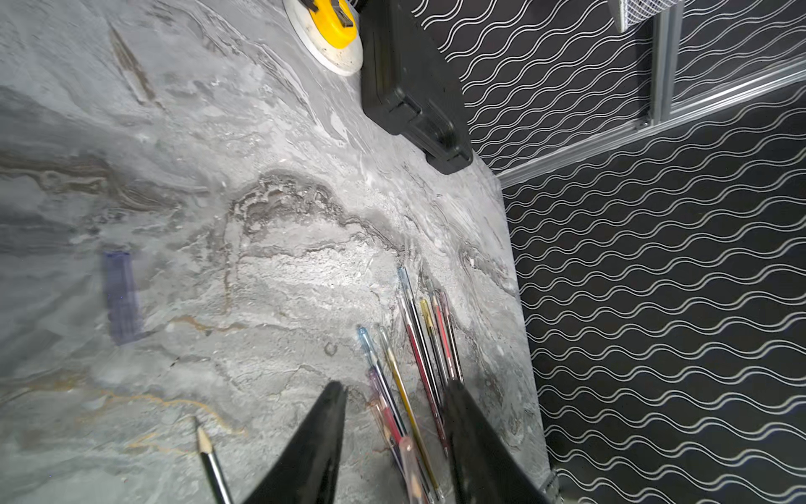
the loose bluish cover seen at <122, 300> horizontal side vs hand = left
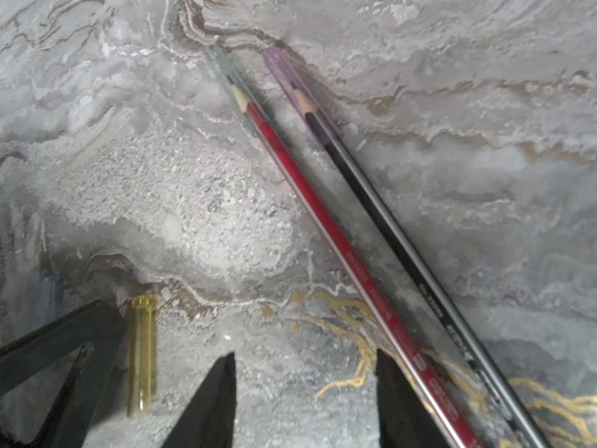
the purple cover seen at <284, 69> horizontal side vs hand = left
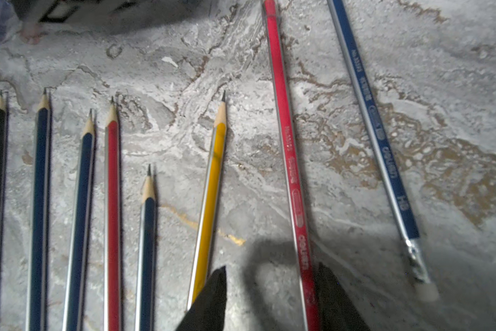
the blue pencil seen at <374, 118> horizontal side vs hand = right
